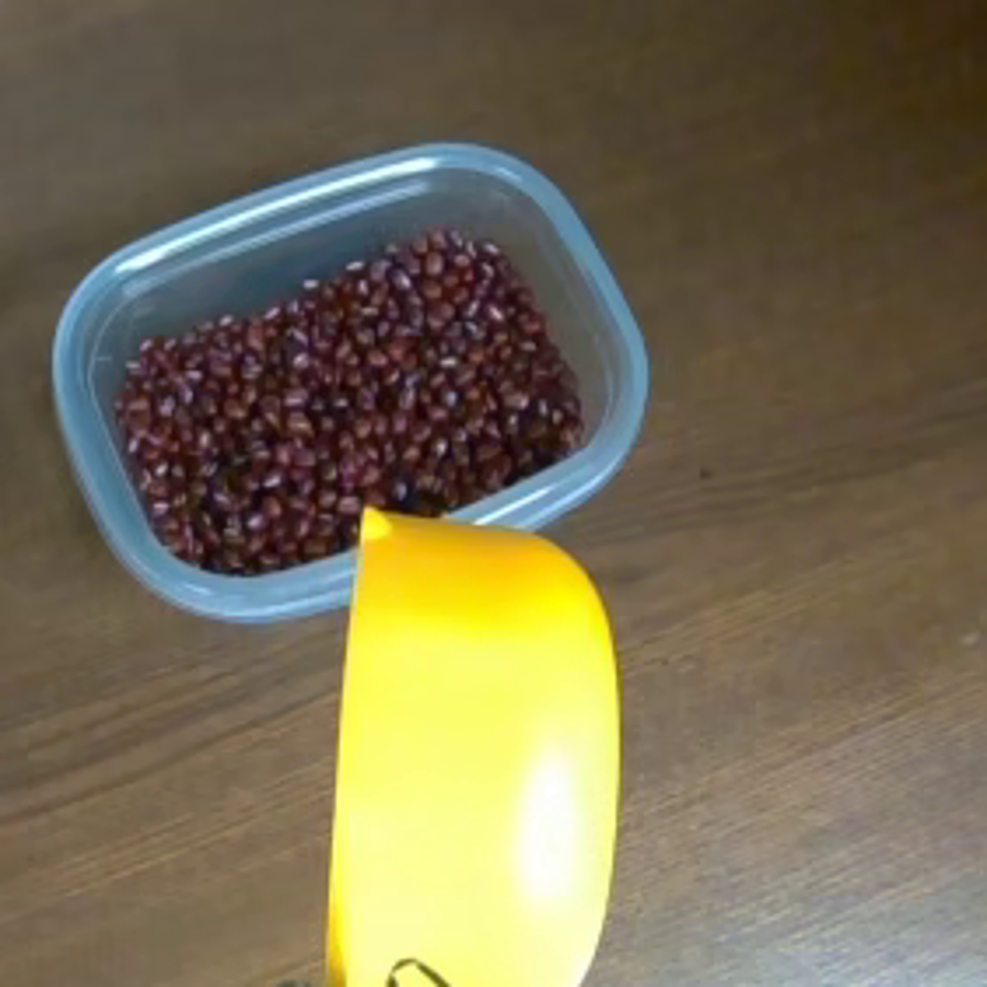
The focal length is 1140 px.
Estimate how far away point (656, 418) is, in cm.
40.0
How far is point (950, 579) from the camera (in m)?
0.392
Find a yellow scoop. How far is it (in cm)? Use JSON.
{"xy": [477, 792], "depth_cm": 10.0}
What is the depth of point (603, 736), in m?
0.103
